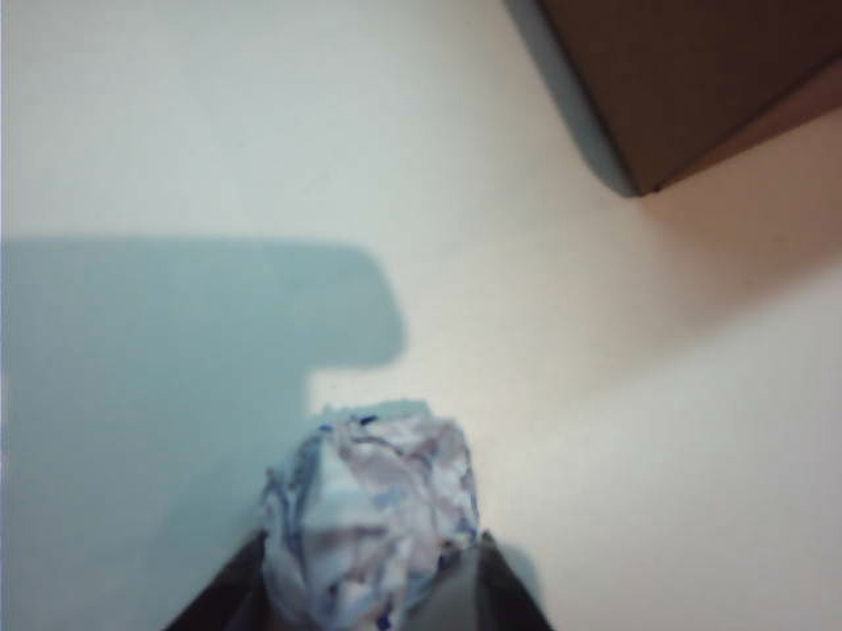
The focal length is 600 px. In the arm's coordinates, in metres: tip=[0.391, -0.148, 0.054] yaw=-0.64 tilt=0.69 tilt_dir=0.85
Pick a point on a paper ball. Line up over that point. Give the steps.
Paper ball: at (371, 505)
Where the gripper would land: (373, 556)
Offset right in the image: about -0.001 m
Offset up in the image: about 0.008 m
Image right, in the arm's axes = (cos(yaw), sin(yaw)) = (cos(-0.64), sin(-0.64)) = (0.802, -0.597)
Image up, in the arm's axes = (-sin(yaw), cos(yaw)) = (0.597, 0.802)
Move = offset right * image right + offset up * image up = -0.001 * (0.802, -0.597) + 0.008 * (0.597, 0.802) = (0.004, 0.007) m
Goal = tip + move = (0.391, -0.148) + (0.004, 0.007) = (0.395, -0.141) m
Distance to move = sqrt(0.004^2 + 0.007^2) = 0.008 m
Already lined up (within 0.02 m)? 0.008 < 0.02, so yes
